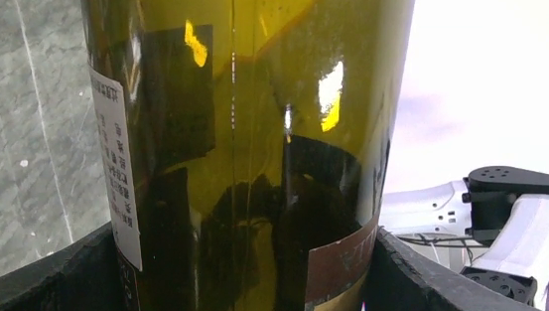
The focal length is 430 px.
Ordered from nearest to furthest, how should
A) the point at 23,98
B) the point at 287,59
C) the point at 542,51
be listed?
1. the point at 287,59
2. the point at 23,98
3. the point at 542,51

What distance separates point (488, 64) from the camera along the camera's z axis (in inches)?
27.59

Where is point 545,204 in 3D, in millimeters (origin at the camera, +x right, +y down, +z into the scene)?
(302, 54, 477)

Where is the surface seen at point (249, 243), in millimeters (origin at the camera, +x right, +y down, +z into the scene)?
(-5, 18, 85)

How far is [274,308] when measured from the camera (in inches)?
3.58

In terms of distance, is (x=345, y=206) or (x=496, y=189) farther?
(x=496, y=189)

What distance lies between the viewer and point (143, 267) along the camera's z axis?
9.4cm

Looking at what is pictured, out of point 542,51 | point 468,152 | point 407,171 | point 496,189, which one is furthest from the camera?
point 407,171

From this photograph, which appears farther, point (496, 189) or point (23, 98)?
point (496, 189)

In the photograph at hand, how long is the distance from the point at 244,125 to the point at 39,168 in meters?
0.406

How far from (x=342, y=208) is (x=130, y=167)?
0.044 metres

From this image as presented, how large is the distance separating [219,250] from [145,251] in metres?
0.018

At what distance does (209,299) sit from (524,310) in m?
0.059

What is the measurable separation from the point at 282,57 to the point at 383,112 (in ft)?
0.090

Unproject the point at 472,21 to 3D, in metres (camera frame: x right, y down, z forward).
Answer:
(0.307, -0.208, 0.677)

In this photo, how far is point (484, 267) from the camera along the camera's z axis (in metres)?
0.365

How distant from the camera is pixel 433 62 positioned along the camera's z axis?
737 mm

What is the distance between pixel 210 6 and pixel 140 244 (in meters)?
0.052

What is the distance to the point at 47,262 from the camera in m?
0.096

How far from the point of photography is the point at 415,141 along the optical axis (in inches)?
32.94

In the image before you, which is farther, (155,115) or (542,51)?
(542,51)

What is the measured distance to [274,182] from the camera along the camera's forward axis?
0.267ft

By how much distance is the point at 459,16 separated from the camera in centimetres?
68.0
